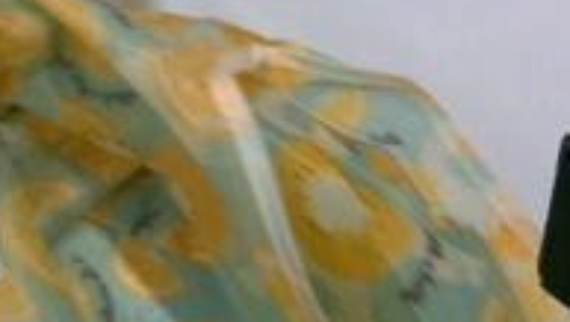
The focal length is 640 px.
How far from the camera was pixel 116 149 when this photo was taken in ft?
0.787

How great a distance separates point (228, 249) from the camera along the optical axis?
216 millimetres

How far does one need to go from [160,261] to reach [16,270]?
2.67 inches

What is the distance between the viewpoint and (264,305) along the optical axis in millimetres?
216

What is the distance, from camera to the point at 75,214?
0.249 m

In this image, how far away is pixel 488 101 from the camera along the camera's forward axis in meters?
0.328

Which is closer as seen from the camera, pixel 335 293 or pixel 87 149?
pixel 335 293

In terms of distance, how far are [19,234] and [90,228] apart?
0.046m

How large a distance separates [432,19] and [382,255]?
7.84 inches

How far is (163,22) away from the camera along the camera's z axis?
0.746ft

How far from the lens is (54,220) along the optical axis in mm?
244

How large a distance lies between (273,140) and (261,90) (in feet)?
0.098

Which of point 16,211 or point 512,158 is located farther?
point 512,158

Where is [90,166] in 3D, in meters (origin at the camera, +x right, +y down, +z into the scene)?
(-0.078, 0.002, 0.249)

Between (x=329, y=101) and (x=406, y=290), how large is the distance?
0.088m

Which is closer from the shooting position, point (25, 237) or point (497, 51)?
point (25, 237)

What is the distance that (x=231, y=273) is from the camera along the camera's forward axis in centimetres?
22.0

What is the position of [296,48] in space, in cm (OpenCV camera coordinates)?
(0.4, -4.6, 26.1)

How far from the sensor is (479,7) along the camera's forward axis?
36.1 cm

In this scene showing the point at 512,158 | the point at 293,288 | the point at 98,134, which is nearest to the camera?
the point at 293,288

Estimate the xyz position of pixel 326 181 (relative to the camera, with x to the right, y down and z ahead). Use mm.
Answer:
(12, 6, 194)

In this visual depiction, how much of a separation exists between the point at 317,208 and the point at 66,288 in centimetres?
8.7

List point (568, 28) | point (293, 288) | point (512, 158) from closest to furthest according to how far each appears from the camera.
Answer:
point (293, 288), point (512, 158), point (568, 28)
